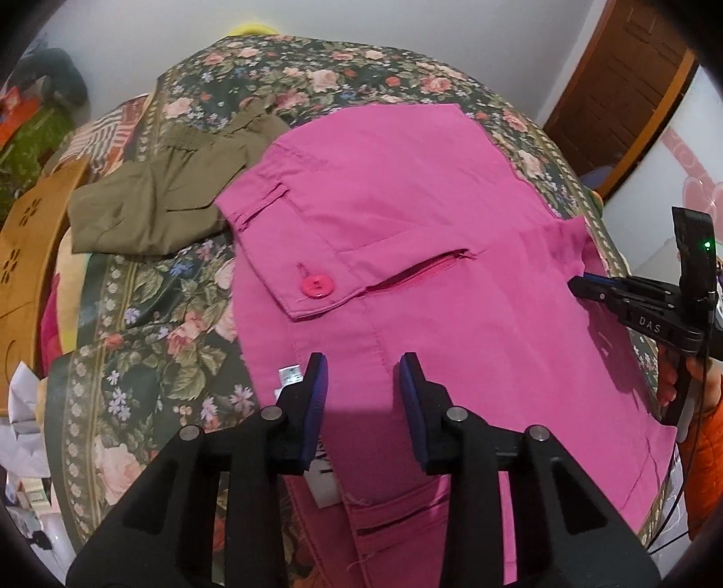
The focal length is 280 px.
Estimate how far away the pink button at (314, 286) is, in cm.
14.0
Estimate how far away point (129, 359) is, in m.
0.17
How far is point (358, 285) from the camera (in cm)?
14.7
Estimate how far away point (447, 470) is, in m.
0.07
